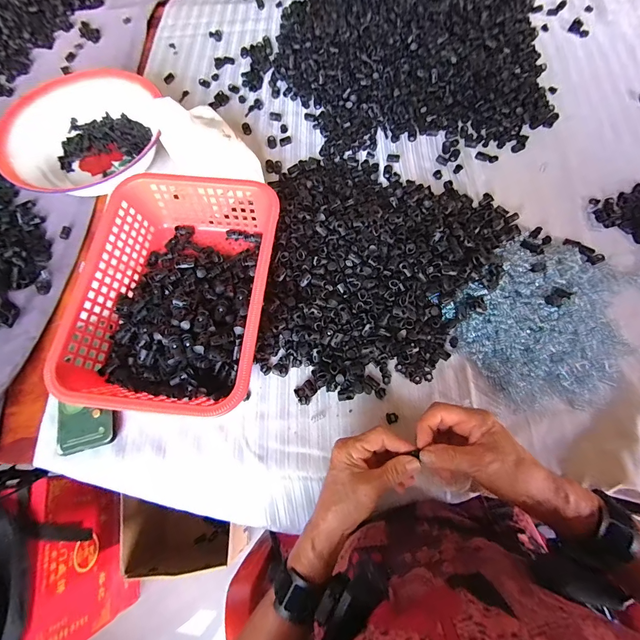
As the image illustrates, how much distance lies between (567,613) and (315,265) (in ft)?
1.281

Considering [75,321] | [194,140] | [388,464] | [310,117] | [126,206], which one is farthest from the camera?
[310,117]

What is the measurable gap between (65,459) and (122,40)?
770 mm

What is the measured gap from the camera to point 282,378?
430mm

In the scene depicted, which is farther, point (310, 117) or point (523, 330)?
point (310, 117)

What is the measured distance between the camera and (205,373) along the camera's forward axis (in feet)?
1.280

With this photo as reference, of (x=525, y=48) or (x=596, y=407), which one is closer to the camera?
(x=596, y=407)

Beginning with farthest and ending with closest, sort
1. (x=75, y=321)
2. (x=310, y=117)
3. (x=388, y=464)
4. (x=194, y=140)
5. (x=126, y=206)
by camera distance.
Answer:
(x=310, y=117)
(x=194, y=140)
(x=126, y=206)
(x=75, y=321)
(x=388, y=464)

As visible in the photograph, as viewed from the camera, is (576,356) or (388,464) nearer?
(388,464)

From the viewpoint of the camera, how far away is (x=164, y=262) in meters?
0.477

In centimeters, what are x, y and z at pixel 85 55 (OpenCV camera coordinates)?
(-45.6, -51.6, 65.9)

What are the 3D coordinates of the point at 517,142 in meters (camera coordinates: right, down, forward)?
(0.310, -0.278, 0.530)

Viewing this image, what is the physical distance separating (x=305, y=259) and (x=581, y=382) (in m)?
0.375

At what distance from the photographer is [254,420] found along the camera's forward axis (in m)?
0.415

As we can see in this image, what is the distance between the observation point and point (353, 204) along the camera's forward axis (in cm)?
47.8

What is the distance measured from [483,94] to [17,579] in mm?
1047

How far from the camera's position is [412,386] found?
1.378 ft

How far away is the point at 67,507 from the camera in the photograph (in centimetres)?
62.9

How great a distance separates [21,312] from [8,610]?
44.5 cm

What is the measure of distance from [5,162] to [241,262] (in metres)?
0.373

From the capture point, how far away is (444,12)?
0.587 m

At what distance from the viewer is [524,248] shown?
45.5 cm

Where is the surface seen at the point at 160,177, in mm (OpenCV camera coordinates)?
(-212, -189, 449)
